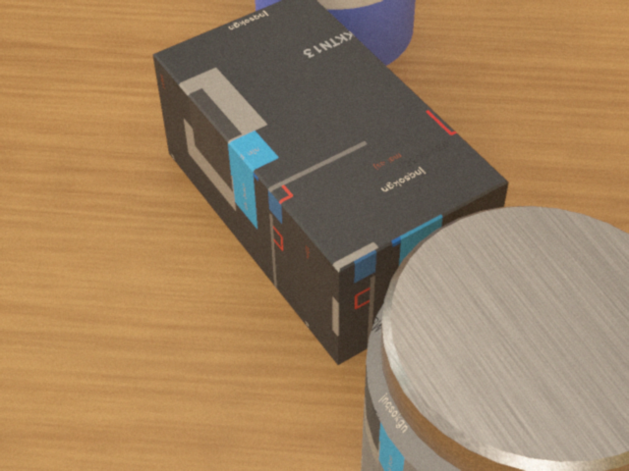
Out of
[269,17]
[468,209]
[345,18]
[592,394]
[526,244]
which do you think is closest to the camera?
[592,394]

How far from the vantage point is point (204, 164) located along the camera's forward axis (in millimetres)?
432

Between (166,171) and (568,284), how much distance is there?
23.6cm

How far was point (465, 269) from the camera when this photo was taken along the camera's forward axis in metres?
0.27

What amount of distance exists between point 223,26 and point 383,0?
0.261 ft

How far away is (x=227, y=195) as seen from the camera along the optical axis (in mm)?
425

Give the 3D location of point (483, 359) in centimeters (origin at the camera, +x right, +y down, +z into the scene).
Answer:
(4.0, 2.9, 25.6)

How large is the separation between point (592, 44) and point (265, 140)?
0.656ft

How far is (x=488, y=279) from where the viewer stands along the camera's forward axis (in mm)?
272

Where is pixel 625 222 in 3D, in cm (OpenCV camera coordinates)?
(12.8, -0.5, 44.4)

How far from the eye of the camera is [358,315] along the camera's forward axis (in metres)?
0.38

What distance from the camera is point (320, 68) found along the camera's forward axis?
0.42 meters

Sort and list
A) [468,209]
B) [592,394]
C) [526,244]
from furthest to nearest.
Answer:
[468,209] → [526,244] → [592,394]

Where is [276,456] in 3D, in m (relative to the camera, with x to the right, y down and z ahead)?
(-0.013, 0.077, 0.378)

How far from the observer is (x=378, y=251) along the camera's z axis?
0.36 meters

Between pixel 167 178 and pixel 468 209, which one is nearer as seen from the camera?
pixel 468 209

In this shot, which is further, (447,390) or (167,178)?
(167,178)

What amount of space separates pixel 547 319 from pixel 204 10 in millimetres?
321

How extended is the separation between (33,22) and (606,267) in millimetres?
351

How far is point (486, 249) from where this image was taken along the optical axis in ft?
0.91

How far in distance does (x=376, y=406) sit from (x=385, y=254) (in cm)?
10.3

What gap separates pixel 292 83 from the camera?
41.4 centimetres

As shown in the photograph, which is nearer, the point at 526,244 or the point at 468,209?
the point at 526,244
